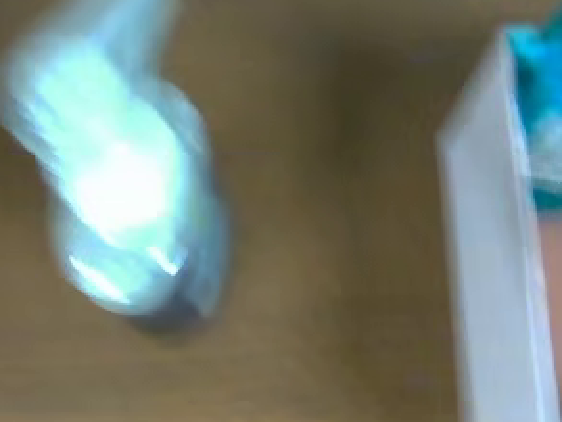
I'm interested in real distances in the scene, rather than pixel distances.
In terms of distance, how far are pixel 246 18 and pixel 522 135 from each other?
0.181 meters

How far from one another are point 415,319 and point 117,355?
0.143 metres

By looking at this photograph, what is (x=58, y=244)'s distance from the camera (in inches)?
12.26

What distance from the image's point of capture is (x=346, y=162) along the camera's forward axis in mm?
324

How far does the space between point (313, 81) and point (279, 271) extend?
105 mm

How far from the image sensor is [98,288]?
0.665 ft

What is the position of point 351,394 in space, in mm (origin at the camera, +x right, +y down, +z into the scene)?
(32, 85, 286)

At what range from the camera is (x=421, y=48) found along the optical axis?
0.344 meters

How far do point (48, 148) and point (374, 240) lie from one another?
0.192 metres

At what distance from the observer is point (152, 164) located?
0.182 meters

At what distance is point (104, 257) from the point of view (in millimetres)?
199

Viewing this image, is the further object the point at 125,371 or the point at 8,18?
the point at 8,18

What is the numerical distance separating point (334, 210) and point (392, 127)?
5.4 centimetres

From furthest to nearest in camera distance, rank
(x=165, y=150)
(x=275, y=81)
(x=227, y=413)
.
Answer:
(x=275, y=81) > (x=227, y=413) > (x=165, y=150)

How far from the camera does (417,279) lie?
0.303 metres

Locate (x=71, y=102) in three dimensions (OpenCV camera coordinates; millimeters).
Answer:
(-51, -26, 149)

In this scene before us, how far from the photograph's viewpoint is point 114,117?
15.0 cm

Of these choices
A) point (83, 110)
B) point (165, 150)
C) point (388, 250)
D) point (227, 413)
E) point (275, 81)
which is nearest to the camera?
point (83, 110)

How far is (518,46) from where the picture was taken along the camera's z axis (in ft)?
0.761

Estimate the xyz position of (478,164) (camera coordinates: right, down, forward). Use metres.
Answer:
(0.081, -0.019, 0.271)

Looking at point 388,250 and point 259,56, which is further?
point 259,56

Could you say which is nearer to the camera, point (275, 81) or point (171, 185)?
point (171, 185)

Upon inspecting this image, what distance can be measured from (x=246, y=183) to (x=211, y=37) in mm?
89
